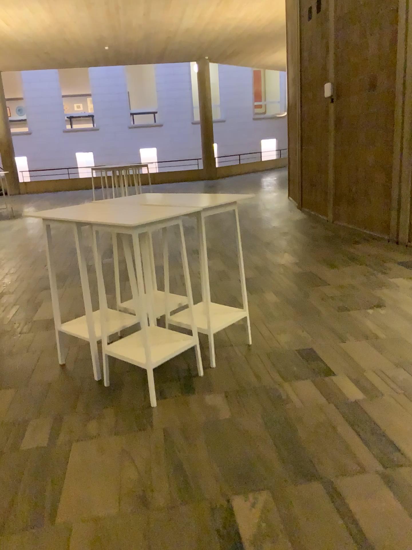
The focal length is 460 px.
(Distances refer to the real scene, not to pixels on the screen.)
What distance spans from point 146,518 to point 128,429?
677mm

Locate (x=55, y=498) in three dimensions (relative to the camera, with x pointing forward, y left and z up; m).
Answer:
(2.14, 0.70, -1.08)

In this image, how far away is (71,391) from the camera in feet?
10.2

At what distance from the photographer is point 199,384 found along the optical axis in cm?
308

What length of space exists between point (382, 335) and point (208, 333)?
144 cm

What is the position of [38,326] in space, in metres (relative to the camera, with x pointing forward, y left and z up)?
(4.34, 1.59, -0.55)

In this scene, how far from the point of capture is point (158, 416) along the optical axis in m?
2.73

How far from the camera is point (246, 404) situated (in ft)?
9.19

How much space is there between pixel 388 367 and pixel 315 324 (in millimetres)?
871

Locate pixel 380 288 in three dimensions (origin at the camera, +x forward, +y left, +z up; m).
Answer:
(4.67, -1.79, -0.19)

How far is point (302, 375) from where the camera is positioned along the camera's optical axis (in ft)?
10.2

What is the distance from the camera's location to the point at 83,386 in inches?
124

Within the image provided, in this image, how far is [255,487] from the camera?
2.12 meters

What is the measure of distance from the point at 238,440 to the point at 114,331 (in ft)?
4.41

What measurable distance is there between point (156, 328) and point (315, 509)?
5.47ft

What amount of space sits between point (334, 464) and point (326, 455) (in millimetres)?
71

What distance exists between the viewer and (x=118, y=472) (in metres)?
2.28

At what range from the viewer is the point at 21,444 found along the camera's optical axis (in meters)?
2.56
